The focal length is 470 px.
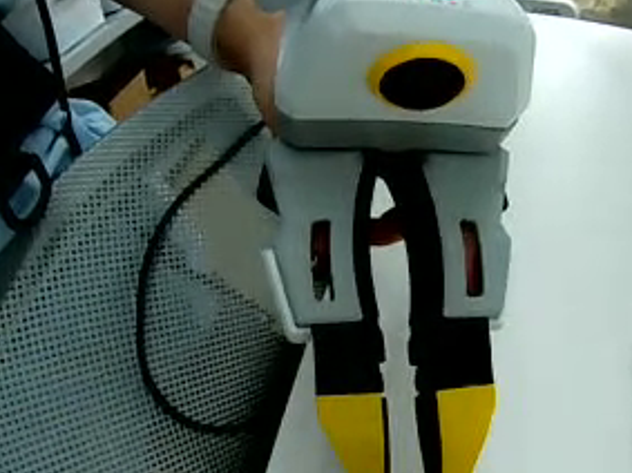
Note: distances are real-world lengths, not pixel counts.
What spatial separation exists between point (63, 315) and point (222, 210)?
12.2 cm

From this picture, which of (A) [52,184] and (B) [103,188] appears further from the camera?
(B) [103,188]

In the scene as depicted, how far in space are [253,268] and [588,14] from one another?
3.244 m

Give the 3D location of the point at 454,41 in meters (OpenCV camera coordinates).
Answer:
(0.031, -0.047, 0.103)

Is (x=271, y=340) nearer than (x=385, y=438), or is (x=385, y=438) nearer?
(x=385, y=438)

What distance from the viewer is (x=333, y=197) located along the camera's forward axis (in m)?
0.154

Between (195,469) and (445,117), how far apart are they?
0.740 feet

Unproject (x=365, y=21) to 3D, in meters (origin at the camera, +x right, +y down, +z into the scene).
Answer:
(0.009, -0.051, 0.102)

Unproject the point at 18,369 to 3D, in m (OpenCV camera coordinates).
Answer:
(-0.149, 0.057, 0.193)

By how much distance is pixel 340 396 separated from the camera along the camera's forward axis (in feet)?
0.452

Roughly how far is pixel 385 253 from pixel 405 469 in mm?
151

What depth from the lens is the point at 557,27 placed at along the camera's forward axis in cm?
56.7

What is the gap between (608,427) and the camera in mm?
204

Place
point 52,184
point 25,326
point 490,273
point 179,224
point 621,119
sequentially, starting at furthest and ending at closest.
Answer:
1. point 621,119
2. point 179,224
3. point 52,184
4. point 25,326
5. point 490,273

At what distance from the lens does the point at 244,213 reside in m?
0.315

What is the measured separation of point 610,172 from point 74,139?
39.3cm

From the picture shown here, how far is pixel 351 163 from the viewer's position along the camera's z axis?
0.157 metres

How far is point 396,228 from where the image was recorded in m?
0.182

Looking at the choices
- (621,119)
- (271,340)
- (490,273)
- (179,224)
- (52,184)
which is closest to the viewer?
(490,273)

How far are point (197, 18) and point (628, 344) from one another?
29.9 centimetres

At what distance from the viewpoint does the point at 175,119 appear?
274mm

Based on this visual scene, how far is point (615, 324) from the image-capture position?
0.246 meters

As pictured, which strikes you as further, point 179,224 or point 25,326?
point 179,224
